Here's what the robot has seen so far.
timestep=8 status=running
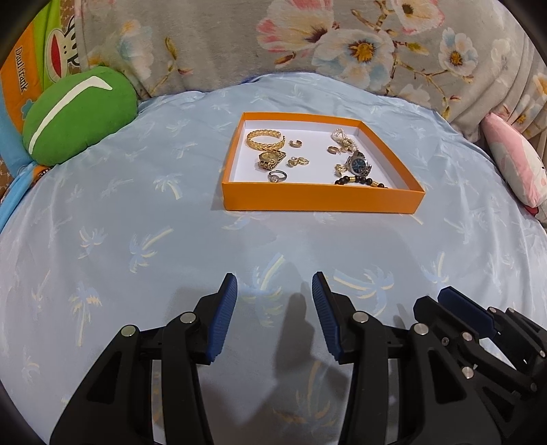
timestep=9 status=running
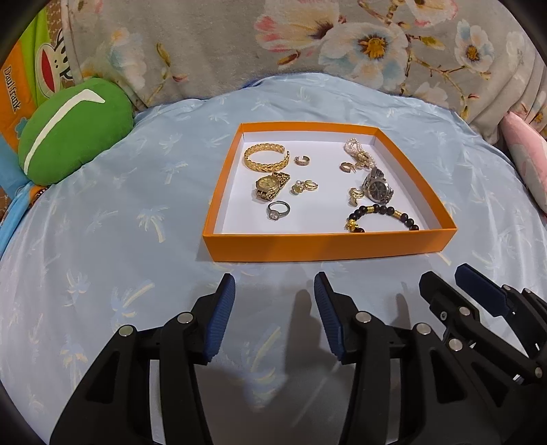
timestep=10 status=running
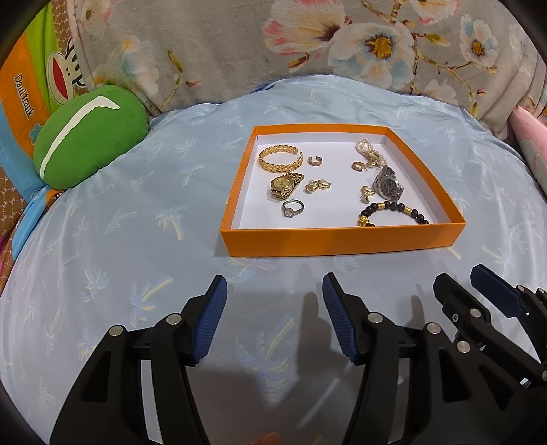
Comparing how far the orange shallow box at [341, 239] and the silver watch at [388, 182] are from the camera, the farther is the silver watch.
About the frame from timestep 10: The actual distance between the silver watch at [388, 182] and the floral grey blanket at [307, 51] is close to 0.37 m.
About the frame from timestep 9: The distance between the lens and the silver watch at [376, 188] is 0.19 m.
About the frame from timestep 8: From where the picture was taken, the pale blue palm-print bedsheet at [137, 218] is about 0.18 m away.
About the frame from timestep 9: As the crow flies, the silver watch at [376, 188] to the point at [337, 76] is 0.36 m.
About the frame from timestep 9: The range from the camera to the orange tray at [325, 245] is 0.14 m.
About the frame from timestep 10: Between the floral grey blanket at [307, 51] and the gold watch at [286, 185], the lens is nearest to the gold watch.
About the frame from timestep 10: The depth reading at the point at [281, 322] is 0.12 m.
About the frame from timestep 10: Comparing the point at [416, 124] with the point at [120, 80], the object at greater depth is the point at [120, 80].
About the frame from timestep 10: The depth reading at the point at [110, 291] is 0.14 m.
